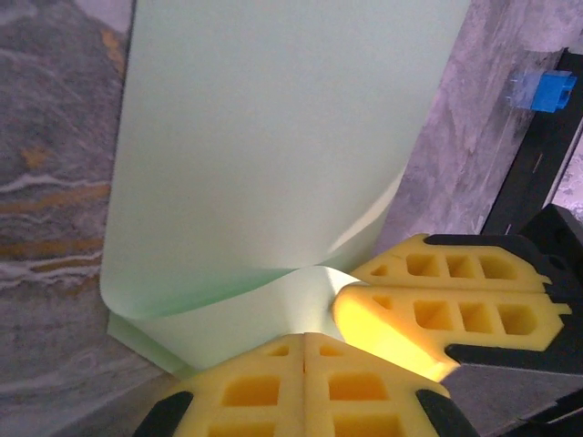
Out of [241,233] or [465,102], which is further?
[465,102]

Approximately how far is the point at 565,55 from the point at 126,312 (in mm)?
486

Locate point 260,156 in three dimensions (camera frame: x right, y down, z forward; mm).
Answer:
(-7, -13, 73)

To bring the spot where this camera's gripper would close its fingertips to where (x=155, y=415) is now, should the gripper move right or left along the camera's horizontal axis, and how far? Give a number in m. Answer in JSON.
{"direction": "left", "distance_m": 0.024}

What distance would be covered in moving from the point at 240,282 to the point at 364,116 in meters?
0.057

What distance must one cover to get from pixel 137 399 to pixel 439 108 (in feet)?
0.470

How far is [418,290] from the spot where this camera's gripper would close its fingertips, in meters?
0.042

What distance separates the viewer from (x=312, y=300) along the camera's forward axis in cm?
10.8

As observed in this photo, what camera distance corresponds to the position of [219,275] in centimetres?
7.6

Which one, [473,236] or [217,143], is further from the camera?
[473,236]

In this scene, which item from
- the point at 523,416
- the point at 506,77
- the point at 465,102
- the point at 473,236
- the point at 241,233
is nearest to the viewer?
the point at 241,233

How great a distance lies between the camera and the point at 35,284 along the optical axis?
0.156 feet

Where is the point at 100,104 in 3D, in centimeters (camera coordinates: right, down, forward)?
(-2.6, -1.5, 4.6)

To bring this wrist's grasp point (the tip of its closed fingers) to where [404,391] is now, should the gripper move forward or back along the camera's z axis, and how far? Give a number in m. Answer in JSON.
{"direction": "back", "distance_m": 0.031}

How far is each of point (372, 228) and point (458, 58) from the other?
0.078 meters

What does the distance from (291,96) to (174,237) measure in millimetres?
37

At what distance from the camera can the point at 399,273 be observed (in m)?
0.117

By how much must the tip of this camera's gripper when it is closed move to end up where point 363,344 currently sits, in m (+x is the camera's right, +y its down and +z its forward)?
(0.020, 0.004, 0.017)

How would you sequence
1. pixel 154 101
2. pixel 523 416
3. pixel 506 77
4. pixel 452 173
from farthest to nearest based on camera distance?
pixel 506 77
pixel 452 173
pixel 523 416
pixel 154 101

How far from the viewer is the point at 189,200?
63 millimetres

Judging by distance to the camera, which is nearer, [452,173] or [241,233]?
[241,233]

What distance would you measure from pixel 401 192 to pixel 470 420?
3.21 inches

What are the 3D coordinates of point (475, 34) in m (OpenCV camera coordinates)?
(0.076, -0.078, 0.149)

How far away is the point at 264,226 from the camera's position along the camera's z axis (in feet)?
0.268

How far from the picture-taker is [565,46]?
37.7cm

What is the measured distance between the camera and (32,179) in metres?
0.043

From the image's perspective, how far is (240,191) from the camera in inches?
2.84
